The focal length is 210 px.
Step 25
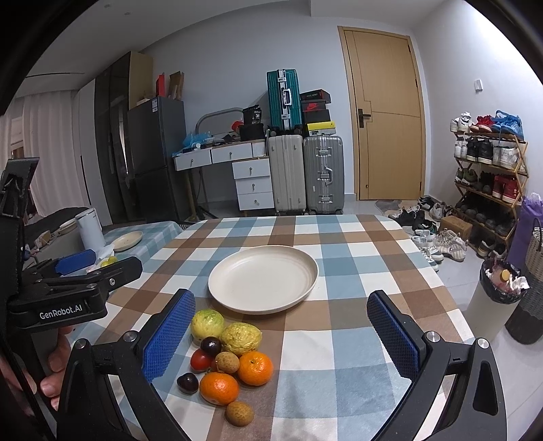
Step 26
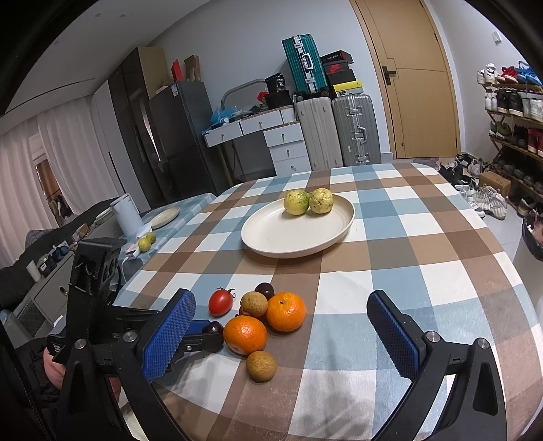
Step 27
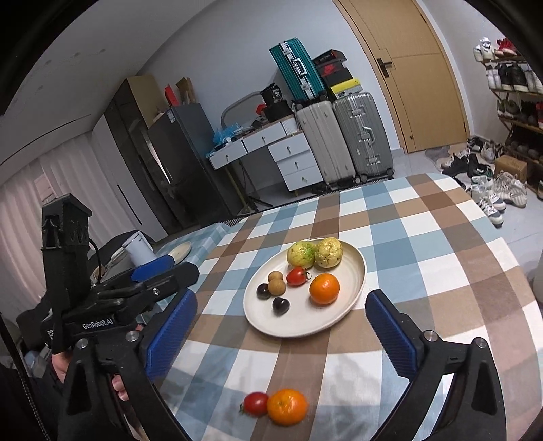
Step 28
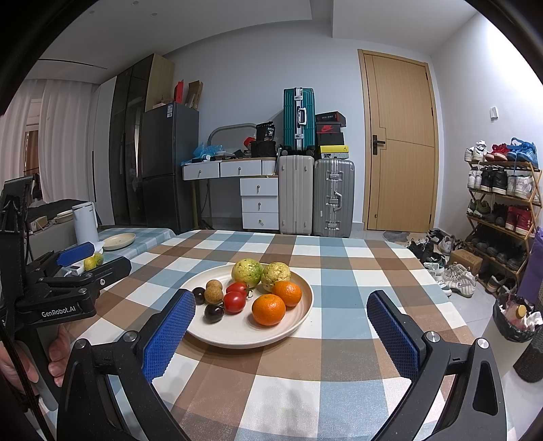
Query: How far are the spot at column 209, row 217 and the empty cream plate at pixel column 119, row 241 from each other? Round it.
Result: Somewhere around 210 centimetres.
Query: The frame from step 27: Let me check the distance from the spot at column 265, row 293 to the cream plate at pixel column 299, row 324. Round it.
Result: About 9 centimetres apart.
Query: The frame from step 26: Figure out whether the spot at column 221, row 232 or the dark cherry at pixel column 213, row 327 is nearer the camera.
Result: The dark cherry at pixel column 213, row 327 is nearer the lens.
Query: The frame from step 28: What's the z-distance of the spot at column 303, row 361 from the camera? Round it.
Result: 20 centimetres from the camera.
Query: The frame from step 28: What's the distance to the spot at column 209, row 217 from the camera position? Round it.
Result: Approximately 284 centimetres.
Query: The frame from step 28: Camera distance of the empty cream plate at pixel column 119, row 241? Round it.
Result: It's about 78 centimetres away.
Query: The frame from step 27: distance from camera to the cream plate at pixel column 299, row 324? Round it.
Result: That's 27 centimetres.
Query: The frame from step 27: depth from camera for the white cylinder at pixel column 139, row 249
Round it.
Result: Its depth is about 103 centimetres.
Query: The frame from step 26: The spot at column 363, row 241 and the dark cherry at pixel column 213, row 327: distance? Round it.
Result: Around 24 centimetres.
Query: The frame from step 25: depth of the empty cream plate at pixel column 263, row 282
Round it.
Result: Roughly 40 centimetres from the viewpoint.
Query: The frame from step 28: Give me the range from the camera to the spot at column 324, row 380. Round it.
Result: Depth: 17 centimetres.
